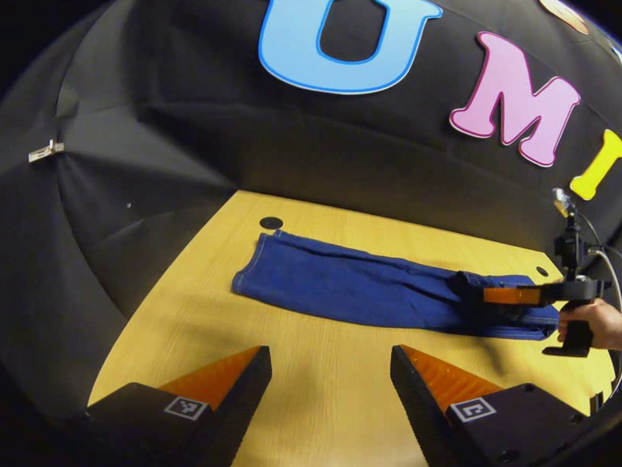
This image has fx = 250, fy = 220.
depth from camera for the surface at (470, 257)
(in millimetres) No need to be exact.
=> 570 millimetres.
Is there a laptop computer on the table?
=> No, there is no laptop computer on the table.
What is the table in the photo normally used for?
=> A table is normally used as a flat surface on which to place objects or carry out work.
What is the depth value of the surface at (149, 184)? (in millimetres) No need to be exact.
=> 560 millimetres.
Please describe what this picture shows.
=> A gripper's two jaws extend over a light wooden table on which a folded piece of dark blue fabric lies, while another gripper held by a hand reaches in from the right before a black backdrop with colorful letters.
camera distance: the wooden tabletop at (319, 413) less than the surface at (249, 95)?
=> Yep.
